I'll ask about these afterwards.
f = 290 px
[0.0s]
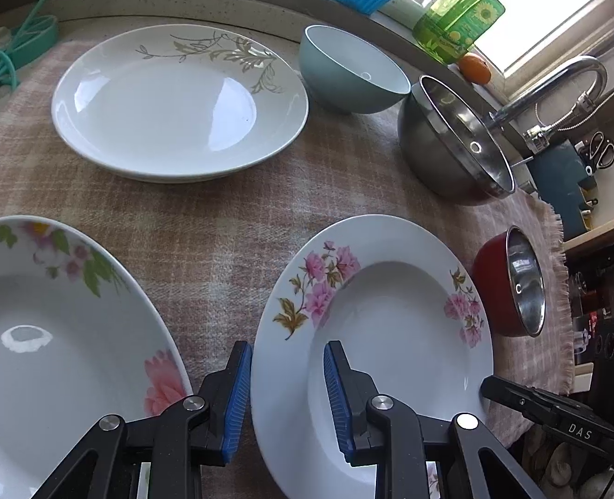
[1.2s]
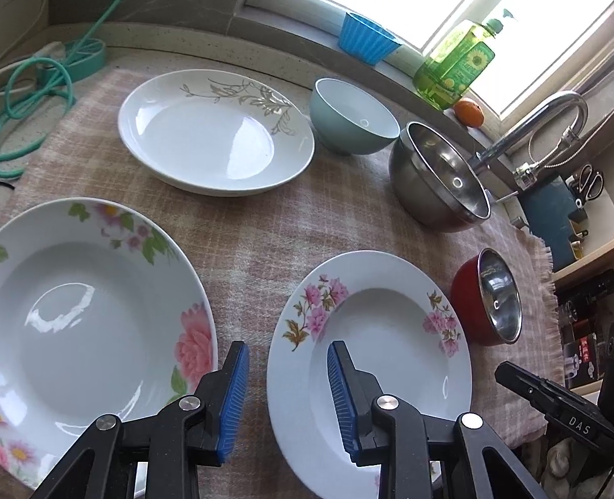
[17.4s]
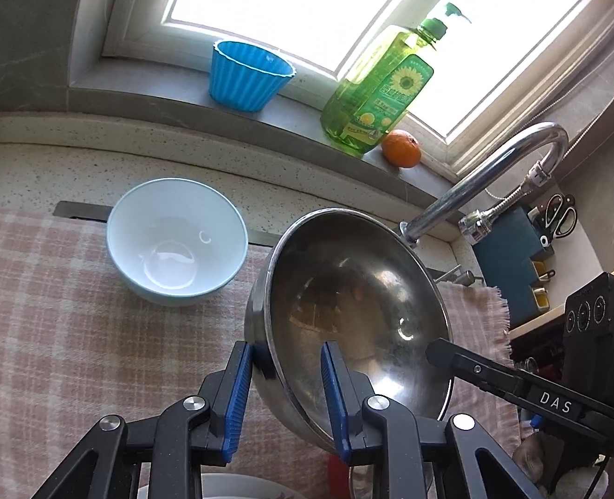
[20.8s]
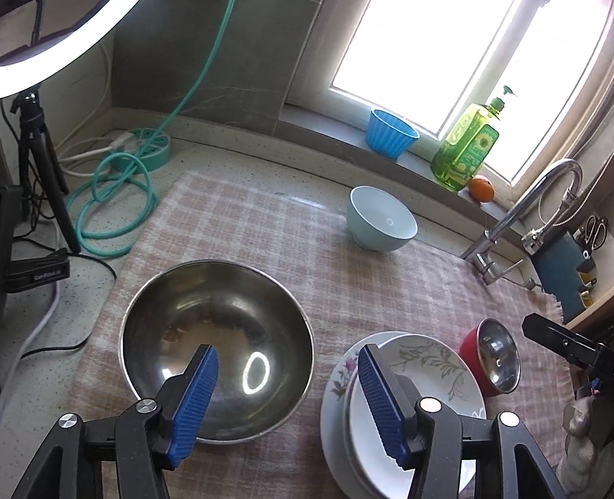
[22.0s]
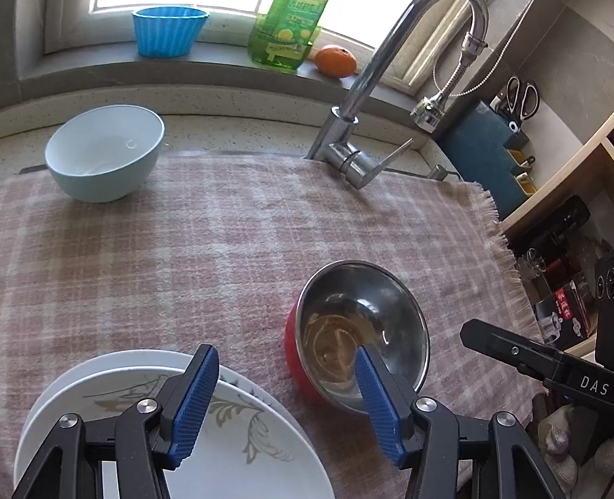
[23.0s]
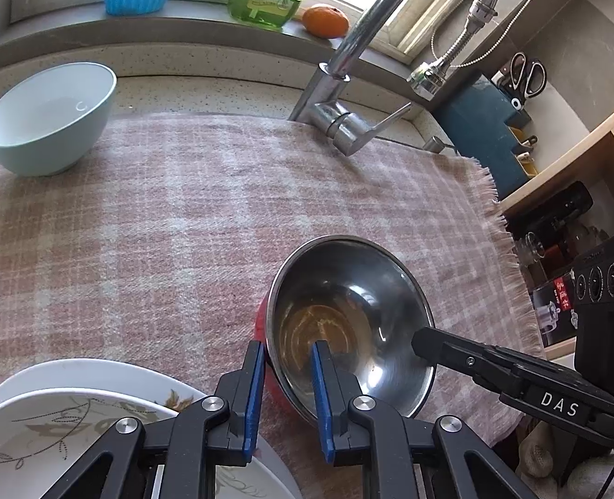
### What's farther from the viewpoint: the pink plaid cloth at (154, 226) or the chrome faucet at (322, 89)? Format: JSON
{"estimate": "chrome faucet"}

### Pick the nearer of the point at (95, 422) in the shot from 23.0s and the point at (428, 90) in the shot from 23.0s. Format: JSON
{"estimate": "point at (95, 422) in the shot from 23.0s"}

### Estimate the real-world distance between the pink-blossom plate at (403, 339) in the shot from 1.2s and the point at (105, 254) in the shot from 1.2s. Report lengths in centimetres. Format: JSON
{"estimate_cm": 23.7}

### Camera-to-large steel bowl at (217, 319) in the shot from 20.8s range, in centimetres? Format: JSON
{"estimate_cm": 22.8}

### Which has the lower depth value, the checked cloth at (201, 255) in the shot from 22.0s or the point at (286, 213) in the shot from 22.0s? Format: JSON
{"estimate": "checked cloth at (201, 255) in the shot from 22.0s"}

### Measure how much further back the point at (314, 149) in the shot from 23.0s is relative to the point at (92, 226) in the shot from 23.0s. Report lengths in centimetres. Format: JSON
{"estimate_cm": 13.8}

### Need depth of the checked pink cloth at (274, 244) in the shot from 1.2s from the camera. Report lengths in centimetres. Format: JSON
{"estimate_cm": 22.3}

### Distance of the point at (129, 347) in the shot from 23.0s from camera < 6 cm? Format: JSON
{"estimate": false}

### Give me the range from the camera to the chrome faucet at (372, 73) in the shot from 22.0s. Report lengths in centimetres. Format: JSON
{"estimate_cm": 26.3}

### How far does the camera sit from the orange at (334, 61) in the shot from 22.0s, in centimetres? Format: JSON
{"estimate_cm": 41.0}

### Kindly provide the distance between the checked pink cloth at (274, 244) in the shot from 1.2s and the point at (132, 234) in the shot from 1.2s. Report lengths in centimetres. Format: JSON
{"estimate_cm": 10.9}

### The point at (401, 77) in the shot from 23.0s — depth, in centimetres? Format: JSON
{"estimate_cm": 45.2}

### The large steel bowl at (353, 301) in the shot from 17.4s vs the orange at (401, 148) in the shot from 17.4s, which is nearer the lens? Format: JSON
{"estimate": "large steel bowl"}

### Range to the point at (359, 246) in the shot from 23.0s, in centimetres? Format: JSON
{"estimate_cm": 16.4}

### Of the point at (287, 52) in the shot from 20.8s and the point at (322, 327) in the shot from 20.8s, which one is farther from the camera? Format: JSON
{"estimate": "point at (287, 52) in the shot from 20.8s"}

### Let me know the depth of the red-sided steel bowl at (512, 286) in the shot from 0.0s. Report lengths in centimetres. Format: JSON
{"estimate_cm": 19.3}

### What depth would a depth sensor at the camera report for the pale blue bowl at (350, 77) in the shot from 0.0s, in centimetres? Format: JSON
{"estimate_cm": 19.0}

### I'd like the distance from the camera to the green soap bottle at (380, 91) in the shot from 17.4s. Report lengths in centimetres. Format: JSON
{"estimate_cm": 32.9}

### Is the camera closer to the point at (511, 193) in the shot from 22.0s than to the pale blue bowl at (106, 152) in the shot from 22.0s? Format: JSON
{"estimate": false}

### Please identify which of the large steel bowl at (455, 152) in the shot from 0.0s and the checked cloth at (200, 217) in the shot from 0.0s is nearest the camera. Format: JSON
{"estimate": "checked cloth"}

